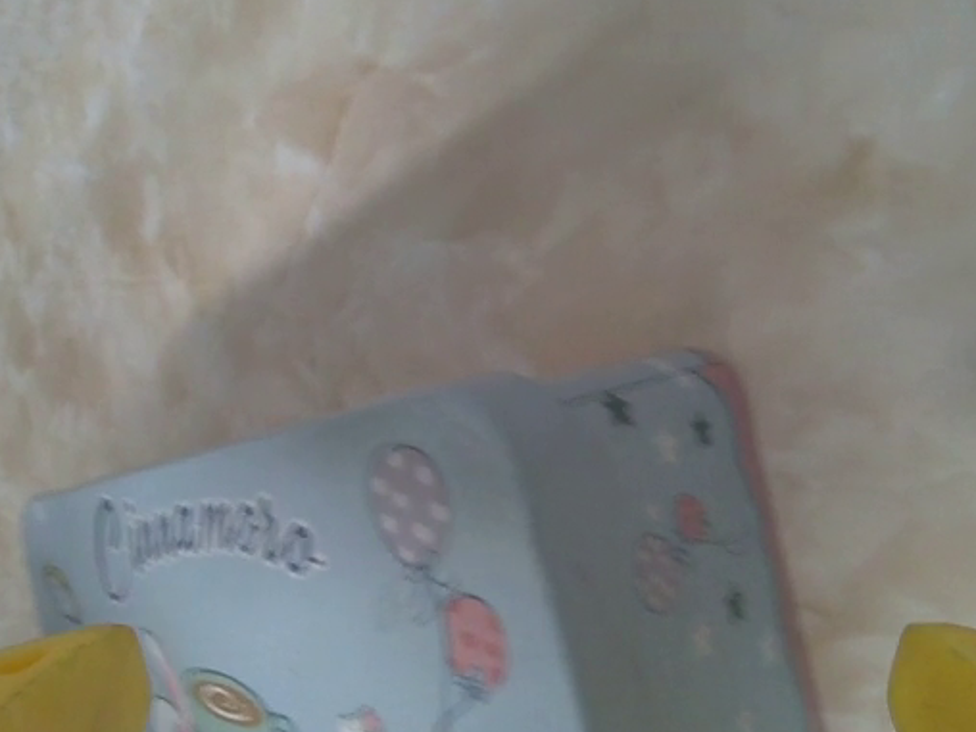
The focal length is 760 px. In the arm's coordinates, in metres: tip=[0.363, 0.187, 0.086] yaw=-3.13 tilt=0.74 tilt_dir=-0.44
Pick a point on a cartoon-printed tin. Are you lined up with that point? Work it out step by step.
Cartoon-printed tin: at (487, 604)
Spot straight below the gripper: (545, 646)
Gap right in the picture ≈ -0.006 m
Gap up in the picture ≈ 0.006 m
Picture right, in the arm's axes = (cos(yaw), sin(yaw)) = (cos(-3.13), sin(-3.13)) = (-1.000, -0.012)
Picture up, in the arm's axes = (-sin(yaw), cos(yaw)) = (0.012, -1.000)
Move = gap right · picture right + gap up · picture up = -0.006 · (-1.000, -0.012) + 0.006 · (0.012, -1.000) = (0.006, -0.006) m
Target = tip + move = (0.363, 0.187) + (0.006, -0.006) = (0.369, 0.181) m
Length of the move = √(0.006² + (-0.006)²) = 0.008 m
Lined up (within 0.02 m)? 0.008 < 0.02, so yes
